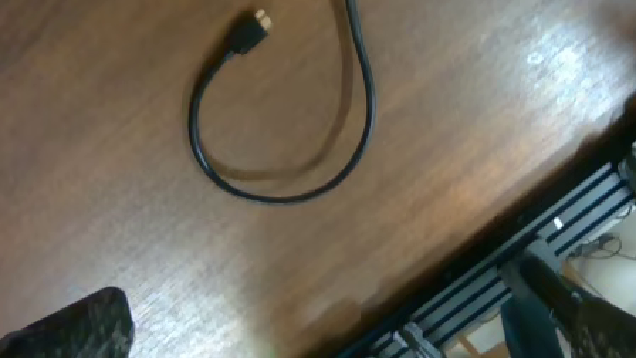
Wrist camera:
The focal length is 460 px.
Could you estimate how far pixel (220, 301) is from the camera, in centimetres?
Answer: 36.8 centimetres
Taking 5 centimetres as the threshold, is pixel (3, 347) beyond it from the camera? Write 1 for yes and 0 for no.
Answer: 1
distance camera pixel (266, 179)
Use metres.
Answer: 0.325 metres
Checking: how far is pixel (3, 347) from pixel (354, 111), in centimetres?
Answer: 26.0 centimetres
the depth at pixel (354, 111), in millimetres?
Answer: 311 millimetres
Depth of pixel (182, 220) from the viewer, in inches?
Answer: 13.0 inches
